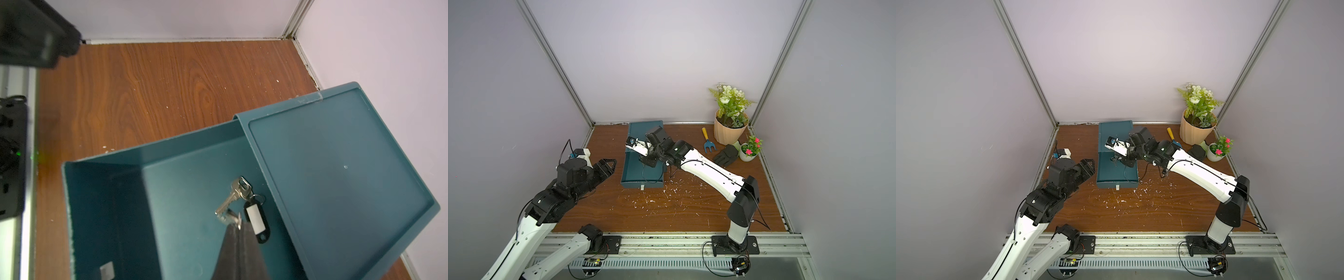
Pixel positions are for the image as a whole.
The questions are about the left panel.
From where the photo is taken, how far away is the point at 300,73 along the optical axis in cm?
62.2

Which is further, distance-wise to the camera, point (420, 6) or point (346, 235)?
point (420, 6)

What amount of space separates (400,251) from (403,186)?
0.273ft

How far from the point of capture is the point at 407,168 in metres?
0.223

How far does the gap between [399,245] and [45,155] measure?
552mm

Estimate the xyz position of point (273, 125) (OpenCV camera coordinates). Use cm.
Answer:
(6.0, -1.7, 19.6)

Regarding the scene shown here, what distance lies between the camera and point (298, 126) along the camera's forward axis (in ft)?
0.674

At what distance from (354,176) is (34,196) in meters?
0.501

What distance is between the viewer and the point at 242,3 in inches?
19.12

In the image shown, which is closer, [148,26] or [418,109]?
[418,109]

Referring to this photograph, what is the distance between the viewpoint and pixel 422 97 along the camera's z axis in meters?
0.326

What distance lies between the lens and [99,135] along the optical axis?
1.178 feet

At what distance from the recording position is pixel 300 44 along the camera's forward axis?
591 millimetres

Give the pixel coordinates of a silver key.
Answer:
(234, 194)

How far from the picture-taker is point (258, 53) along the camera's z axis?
0.607 metres

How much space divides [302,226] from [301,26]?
0.649 metres

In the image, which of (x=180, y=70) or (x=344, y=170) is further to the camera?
(x=180, y=70)

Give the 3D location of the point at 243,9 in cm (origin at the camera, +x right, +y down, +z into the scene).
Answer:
(6.0, -37.3, 50.0)
